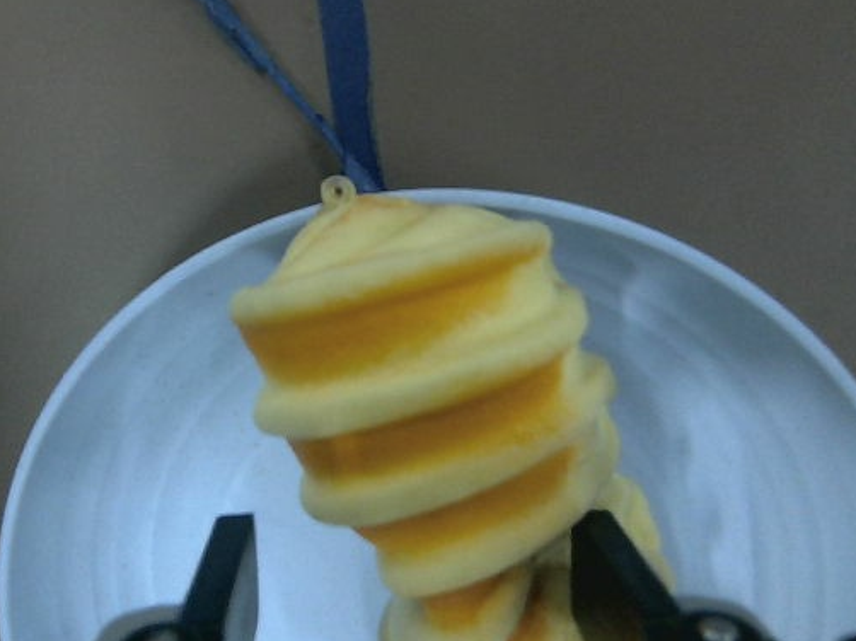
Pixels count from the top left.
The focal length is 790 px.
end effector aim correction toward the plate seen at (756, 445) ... right by 0.076 metres / up by 0.017 metres
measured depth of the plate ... 0.172 metres
